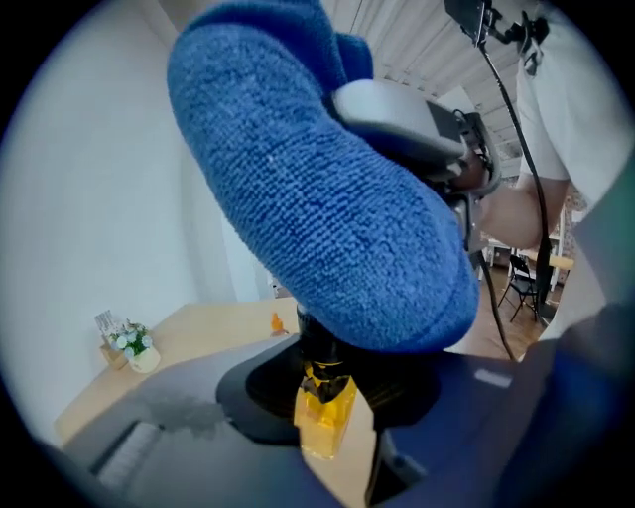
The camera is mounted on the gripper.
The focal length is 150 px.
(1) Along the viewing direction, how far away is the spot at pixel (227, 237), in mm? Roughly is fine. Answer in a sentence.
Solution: The camera is separated from the spot at pixel (227, 237) by 1067 mm.
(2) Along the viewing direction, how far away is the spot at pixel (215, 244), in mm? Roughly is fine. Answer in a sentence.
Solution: The camera is separated from the spot at pixel (215, 244) by 1018 mm.
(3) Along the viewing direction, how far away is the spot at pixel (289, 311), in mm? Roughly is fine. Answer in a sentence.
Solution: The camera is separated from the spot at pixel (289, 311) by 677 mm.
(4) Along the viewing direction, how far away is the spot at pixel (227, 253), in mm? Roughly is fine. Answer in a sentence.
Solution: The camera is separated from the spot at pixel (227, 253) by 1054 mm.
